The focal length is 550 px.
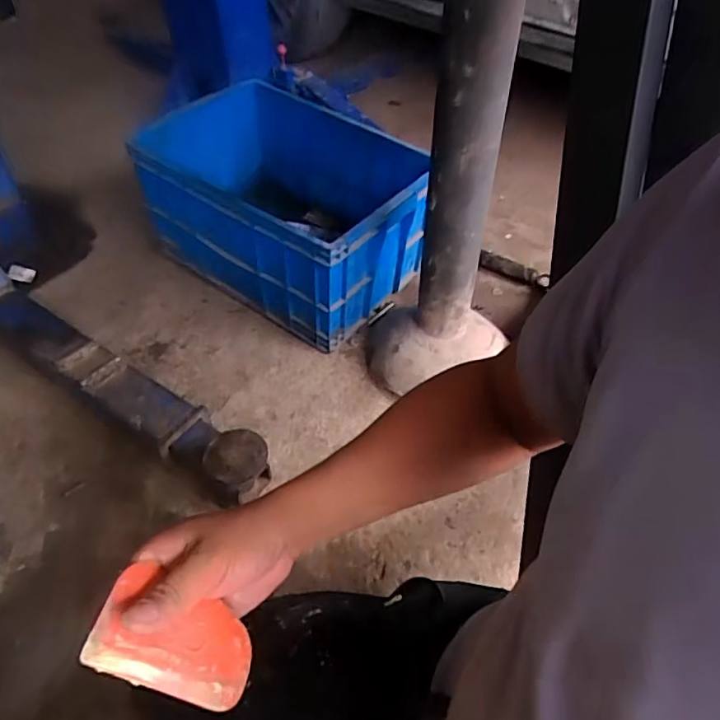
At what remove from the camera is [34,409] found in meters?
1.109

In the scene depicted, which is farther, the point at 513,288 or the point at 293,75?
the point at 293,75

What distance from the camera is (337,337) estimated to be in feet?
3.833

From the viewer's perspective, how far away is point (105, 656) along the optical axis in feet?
1.043

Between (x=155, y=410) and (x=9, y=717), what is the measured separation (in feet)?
1.563

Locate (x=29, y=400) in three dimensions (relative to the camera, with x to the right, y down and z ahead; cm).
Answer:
(-67.0, 8.3, 111.5)

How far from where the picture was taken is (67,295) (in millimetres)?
1316

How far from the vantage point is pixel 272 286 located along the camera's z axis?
115.1cm

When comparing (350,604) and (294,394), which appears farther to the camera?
(294,394)

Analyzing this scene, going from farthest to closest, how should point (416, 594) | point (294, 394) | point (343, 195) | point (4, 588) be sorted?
point (343, 195) > point (294, 394) > point (4, 588) > point (416, 594)

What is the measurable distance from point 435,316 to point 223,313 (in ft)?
1.648

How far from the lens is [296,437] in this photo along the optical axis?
104.5 cm

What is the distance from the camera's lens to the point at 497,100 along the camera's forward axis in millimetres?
778

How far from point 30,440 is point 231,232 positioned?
1.852 ft

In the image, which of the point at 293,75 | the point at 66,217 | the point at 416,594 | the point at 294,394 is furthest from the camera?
the point at 293,75

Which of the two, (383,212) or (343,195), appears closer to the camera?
(383,212)

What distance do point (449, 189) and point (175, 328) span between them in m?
0.682

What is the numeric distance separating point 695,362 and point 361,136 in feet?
3.627

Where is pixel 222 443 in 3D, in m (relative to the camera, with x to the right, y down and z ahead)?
(-0.227, 0.138, 0.910)

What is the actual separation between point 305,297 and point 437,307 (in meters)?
0.265

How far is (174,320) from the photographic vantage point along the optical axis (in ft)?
4.046

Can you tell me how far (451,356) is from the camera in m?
1.098

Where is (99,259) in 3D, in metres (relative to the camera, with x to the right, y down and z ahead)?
(-0.648, -0.249, 1.367)
